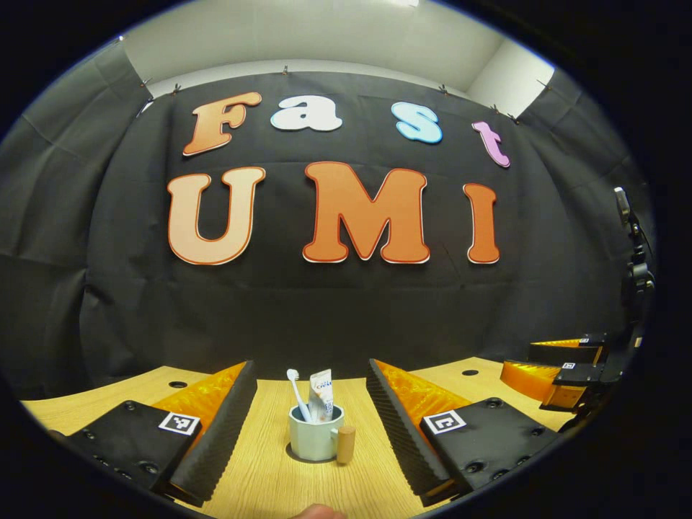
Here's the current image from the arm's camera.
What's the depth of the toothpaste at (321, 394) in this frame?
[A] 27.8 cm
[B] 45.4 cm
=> A
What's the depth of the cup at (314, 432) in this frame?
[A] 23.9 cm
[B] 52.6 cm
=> A
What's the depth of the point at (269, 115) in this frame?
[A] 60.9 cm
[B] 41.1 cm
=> A
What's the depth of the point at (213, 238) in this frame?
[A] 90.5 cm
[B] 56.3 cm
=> B
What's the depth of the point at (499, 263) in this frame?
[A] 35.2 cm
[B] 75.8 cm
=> B
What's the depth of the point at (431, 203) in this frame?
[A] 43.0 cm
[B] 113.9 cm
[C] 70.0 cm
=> C
